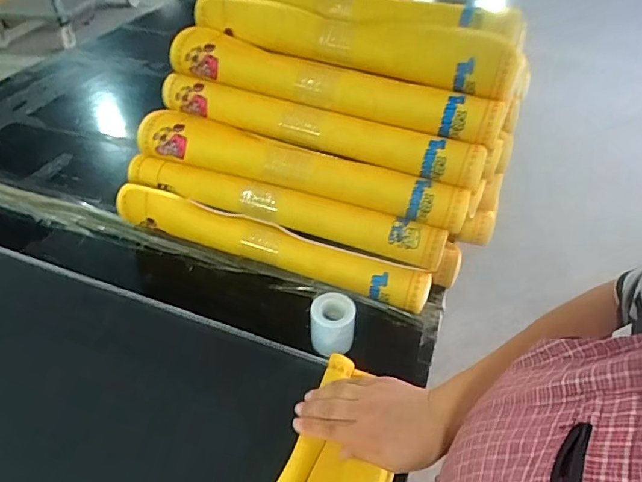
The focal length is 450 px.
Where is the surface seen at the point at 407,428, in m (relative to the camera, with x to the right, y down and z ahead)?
(0.086, 0.186, 0.444)

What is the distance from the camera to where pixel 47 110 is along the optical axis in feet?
3.764

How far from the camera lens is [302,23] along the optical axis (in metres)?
0.703

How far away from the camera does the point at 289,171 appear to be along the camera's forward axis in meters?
0.670

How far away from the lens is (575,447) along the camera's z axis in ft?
0.691

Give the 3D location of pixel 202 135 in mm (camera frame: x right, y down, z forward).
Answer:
(-185, -165, 701)

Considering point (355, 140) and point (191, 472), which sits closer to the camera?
point (191, 472)

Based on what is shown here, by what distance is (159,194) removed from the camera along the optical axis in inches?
27.98

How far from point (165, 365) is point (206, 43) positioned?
493mm

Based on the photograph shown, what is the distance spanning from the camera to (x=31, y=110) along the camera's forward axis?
111.2 cm

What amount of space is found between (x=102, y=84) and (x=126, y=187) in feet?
3.033

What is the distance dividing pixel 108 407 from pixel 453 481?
423mm

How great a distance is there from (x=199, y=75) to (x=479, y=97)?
1.446 ft

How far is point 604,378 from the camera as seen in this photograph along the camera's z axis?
0.754 feet

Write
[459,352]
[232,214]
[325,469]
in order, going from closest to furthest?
[325,469] < [232,214] < [459,352]

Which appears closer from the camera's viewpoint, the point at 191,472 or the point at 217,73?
the point at 191,472

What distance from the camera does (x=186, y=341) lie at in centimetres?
58.4

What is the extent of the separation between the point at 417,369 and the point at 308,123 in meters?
0.390

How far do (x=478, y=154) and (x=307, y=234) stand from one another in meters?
0.263

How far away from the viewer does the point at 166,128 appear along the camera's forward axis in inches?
27.83

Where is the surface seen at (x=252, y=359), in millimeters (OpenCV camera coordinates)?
(-88, 150, 569)

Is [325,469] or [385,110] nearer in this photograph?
[325,469]

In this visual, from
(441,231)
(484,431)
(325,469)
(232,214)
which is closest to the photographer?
(484,431)
